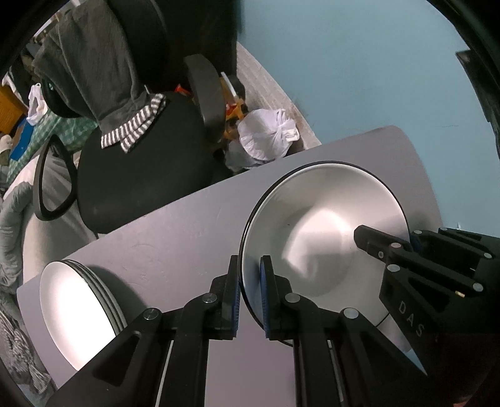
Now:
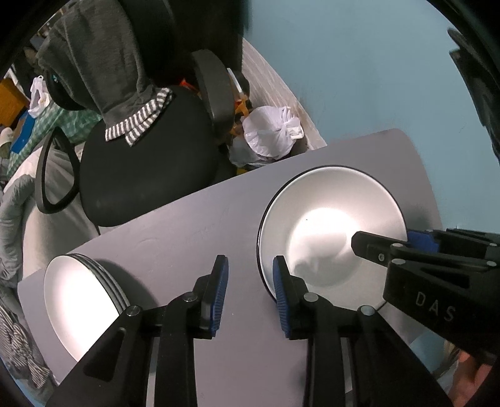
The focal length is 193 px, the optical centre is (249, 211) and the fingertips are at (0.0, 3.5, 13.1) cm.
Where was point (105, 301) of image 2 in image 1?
[96, 308]
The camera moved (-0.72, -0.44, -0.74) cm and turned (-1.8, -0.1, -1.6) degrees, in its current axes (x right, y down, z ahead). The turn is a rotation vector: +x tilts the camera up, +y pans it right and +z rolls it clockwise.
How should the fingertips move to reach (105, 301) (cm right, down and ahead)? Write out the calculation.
Match in image 1: (96, 308)
Lens distortion: too large to triangulate
Estimated depth ≈ 14.1 cm
Right of the camera ≈ -14.8 cm
Down from the camera ≈ 9.3 cm
Offset = (right, down, depth) - fingertips = (-14.8, 9.3, 14.1) - (0.0, 3.5, 13.1) = (-14.8, 5.8, 1.0) cm
Would closing now pinch that exact spot? no
